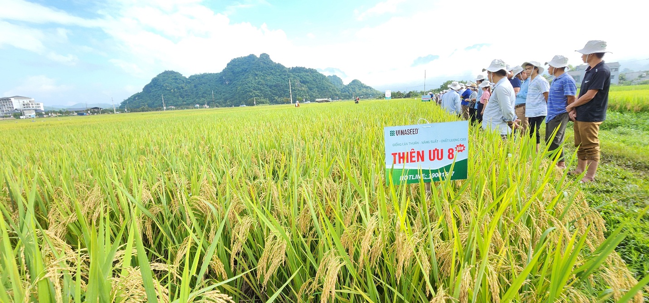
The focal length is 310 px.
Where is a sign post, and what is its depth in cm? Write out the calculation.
Position in the image: (426, 152)
Edges: (385, 158), (468, 146)
Span in pixels = sqrt((468 - 385)^2 + (158 - 146)^2) = 84 px
True span ≈ 63.2 cm
Distance from the camera = focal length * true span / span in pixels = 310 * 63.2 / 84 = 233.2 cm
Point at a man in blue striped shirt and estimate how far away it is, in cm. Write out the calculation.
Position in the image: (558, 105)
Edges: (557, 165), (561, 56)
Span in pixels = sqrt((561 - 557)^2 + (165 - 56)^2) = 109 px
True span ≈ 153.3 cm
Distance from the camera = focal length * true span / span in pixels = 310 * 153.3 / 109 = 436.0 cm
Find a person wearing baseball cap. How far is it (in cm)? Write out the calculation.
Position in the image: (590, 109)
Edges: (584, 182), (597, 40)
Span in pixels = sqrt((597 - 584)^2 + (182 - 40)^2) = 143 px
True span ≈ 176.3 cm
Distance from the camera = focal length * true span / span in pixels = 310 * 176.3 / 143 = 382.2 cm
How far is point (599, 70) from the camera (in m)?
3.728
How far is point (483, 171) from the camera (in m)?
2.388
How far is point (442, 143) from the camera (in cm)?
239.6
